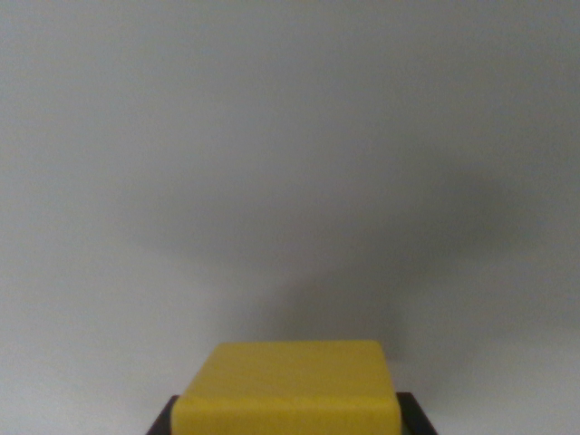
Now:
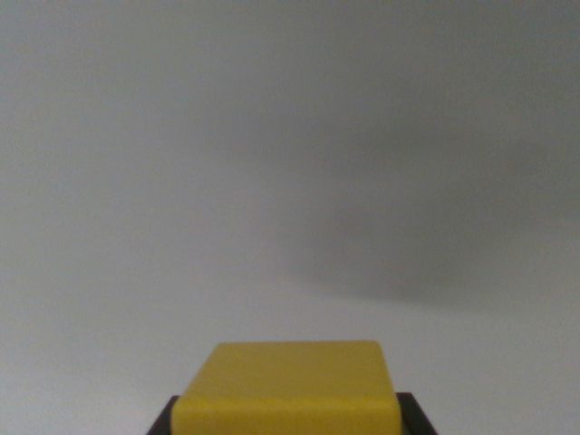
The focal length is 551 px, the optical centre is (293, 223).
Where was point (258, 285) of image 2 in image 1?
[231, 256]
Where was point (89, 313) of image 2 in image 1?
[5, 295]
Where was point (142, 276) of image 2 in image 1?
[75, 246]
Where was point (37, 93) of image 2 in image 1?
out of view
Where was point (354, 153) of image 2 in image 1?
[361, 75]
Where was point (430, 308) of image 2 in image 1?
[464, 286]
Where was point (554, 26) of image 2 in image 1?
out of view
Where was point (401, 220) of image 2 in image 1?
[425, 166]
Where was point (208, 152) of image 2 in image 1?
[162, 76]
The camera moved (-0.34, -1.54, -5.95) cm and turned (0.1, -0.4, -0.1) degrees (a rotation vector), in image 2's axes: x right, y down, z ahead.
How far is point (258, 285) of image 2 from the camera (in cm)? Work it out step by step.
In image 1: (231, 256)
Lens distortion: small
With the camera's turn undone = (231, 256) rotated by (-0.1, 0.4, 0.1) degrees = (235, 257)
Parallax in y = 257 - 285 = -28 px
Pixels from centre = 257 - 223 = 34 px
Depth = (focal length · move down - pixels from centre · move ahead) / parallax = (551 · (-1.54) - 34 · (-5.95)) / (-28) = (-848.54 - (-202.3)) / (-28) = -646.24 / (-28) = 23.1 cm
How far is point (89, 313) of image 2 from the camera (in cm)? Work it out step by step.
In image 1: (5, 295)
Lens distortion: small
With the camera's turn undone = (5, 295) rotated by (-0.1, 0.4, 0.1) degrees = (10, 295)
Parallax in x = 10 - 89 = -79 px
Pixels from centre = 10 - 293 = -283 px
Depth = (focal length · move right - pixels from centre · move ahead) / parallax = (551 · (-0.34) - (-283) · (-5.95)) / (-79) = (-187.34 - 1683.85) / (-79) = -1871.19 / (-79) = 23.7 cm
